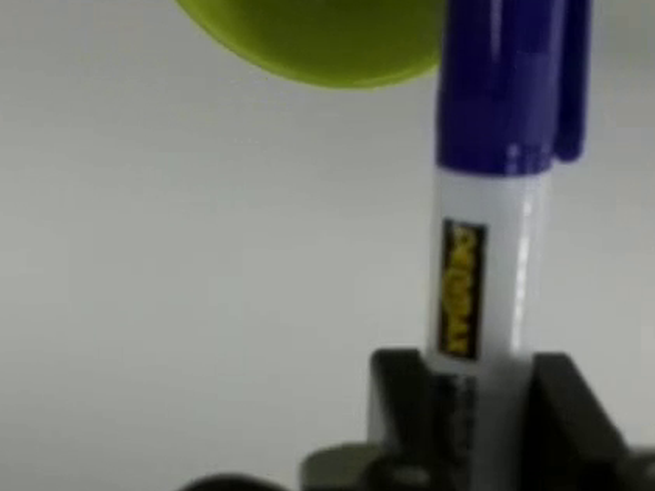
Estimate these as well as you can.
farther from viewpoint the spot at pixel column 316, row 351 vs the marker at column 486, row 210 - The spot at pixel column 316, row 351
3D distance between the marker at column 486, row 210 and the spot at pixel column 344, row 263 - 0.269 metres
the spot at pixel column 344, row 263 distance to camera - 0.419 metres
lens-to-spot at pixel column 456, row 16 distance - 0.149 metres
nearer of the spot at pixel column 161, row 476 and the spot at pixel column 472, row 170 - The spot at pixel column 472, row 170
